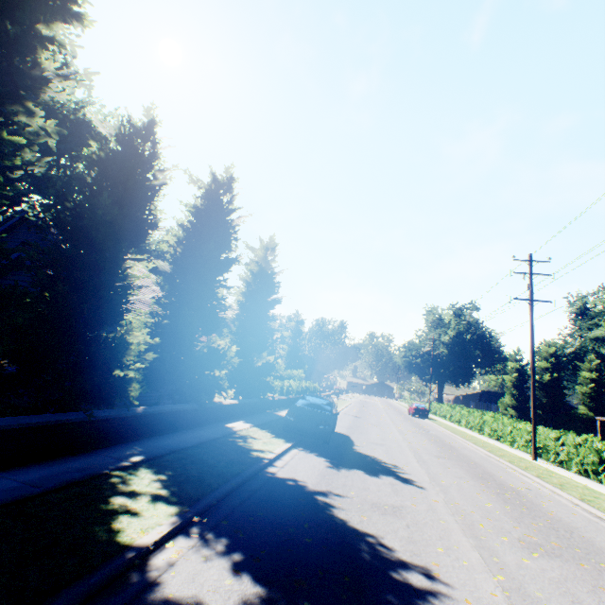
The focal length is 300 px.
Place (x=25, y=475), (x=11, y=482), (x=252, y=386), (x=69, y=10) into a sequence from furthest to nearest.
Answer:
(x=252, y=386), (x=69, y=10), (x=25, y=475), (x=11, y=482)

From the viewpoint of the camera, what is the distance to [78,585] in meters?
2.86

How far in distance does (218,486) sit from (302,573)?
253 centimetres

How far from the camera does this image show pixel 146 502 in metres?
4.66

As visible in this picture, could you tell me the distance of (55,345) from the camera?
24.7ft

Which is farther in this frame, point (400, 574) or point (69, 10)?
point (69, 10)

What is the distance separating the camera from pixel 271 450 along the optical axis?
9.05 meters

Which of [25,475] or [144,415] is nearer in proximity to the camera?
[25,475]

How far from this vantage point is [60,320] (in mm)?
7086

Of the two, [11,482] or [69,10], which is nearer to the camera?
[11,482]

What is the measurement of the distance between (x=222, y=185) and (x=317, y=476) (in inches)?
466

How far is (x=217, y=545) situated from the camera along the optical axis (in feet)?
13.3

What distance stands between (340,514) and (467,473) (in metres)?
7.70

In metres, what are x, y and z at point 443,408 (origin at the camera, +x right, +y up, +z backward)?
(18.53, -13.94, -39.66)

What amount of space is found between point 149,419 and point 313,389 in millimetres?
27912

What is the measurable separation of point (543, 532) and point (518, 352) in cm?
5007

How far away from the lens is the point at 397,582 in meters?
3.88

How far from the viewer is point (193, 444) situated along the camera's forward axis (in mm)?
8273

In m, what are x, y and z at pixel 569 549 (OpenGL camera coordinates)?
(5.11, -4.73, -5.79)

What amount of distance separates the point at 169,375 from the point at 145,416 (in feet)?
7.98

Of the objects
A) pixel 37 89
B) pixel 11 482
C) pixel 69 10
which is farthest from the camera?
pixel 69 10

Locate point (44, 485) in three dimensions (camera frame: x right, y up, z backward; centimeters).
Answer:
(-398, -283, -467)

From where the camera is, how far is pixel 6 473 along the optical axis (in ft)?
15.9
